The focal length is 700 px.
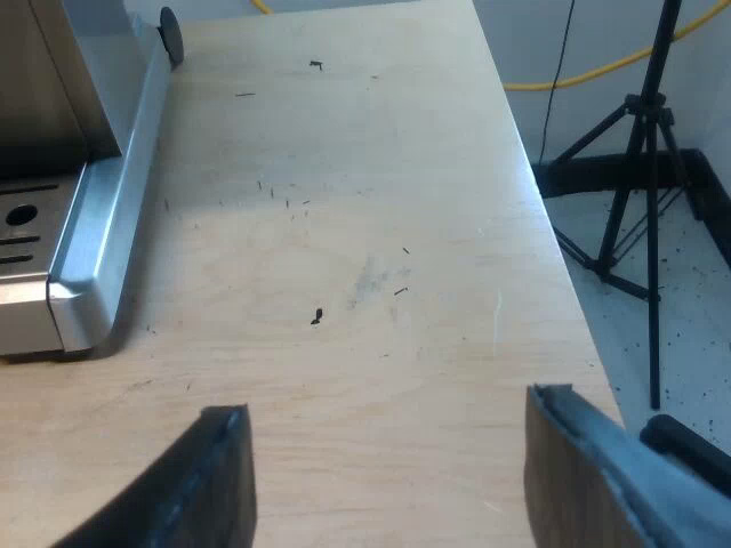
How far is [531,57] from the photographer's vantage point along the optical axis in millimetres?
1311

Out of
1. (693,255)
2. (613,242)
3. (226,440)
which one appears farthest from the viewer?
(693,255)

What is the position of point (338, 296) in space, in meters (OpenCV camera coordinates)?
(-0.024, 0.006, 0.447)

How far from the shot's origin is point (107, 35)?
473 millimetres

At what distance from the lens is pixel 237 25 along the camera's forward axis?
0.692 metres

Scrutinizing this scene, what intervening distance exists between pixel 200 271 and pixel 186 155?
0.132 meters

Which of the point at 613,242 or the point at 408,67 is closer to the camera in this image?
the point at 408,67

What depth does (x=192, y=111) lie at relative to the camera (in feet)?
1.959

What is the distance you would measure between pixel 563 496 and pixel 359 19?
2.143 ft

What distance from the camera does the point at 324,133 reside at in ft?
1.858

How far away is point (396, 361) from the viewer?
410 mm

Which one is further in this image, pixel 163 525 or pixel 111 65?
pixel 111 65

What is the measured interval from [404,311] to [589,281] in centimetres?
106.1

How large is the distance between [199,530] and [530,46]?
52.28 inches

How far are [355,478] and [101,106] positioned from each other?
0.284 m

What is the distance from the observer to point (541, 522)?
119mm

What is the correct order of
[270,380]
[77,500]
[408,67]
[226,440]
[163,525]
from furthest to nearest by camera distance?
[408,67] → [270,380] → [77,500] → [226,440] → [163,525]

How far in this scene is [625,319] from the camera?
4.402 ft

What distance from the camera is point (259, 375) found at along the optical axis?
0.410 m

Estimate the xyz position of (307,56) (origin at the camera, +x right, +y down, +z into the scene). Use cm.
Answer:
(-6.3, -21.3, 64.6)

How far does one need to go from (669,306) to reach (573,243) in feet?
0.722

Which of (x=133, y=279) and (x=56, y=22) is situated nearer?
(x=56, y=22)

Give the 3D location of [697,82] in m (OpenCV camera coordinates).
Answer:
(0.648, -0.412, 1.418)
